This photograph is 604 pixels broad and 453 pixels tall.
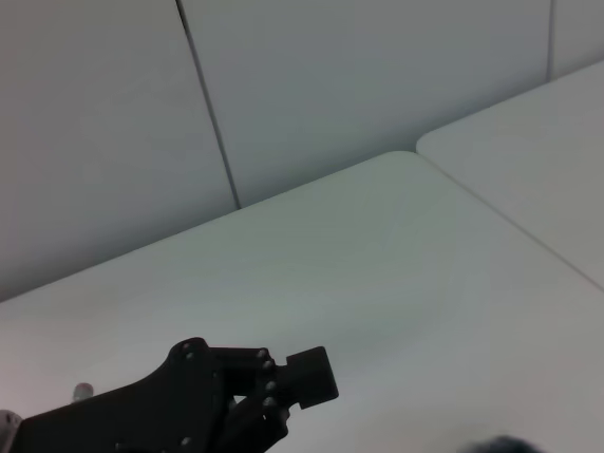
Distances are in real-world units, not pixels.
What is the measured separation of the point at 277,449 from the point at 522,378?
16.9 cm

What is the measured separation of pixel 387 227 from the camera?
22.85 inches

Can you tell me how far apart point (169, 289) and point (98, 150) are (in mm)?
143

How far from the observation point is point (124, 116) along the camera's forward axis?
1.883ft

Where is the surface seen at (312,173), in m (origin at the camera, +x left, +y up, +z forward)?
(-0.011, 0.057, 0.690)

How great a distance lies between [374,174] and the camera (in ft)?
2.14

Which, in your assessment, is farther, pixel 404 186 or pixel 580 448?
pixel 404 186

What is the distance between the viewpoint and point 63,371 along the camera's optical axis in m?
0.51

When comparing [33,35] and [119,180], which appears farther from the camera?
[119,180]

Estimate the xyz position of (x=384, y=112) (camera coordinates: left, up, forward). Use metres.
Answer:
(-0.088, 0.121, 0.684)

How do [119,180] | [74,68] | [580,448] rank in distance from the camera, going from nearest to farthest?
[580,448] → [74,68] → [119,180]

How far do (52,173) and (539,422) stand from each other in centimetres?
44.6

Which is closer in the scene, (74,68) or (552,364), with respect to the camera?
(552,364)

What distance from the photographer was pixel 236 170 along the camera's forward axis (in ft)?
2.14

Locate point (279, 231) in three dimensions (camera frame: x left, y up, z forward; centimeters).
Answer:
(2.2, -0.5, 60.5)

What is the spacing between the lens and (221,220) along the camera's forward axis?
63.8cm

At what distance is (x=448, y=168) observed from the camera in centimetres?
63.7

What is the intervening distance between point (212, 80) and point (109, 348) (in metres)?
0.25

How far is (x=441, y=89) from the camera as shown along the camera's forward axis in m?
0.70

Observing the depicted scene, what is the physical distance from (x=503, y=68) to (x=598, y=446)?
0.45 meters

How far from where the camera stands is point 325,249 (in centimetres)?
57.1

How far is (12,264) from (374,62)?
15.92 inches

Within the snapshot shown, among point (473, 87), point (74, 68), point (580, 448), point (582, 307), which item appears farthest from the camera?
point (473, 87)
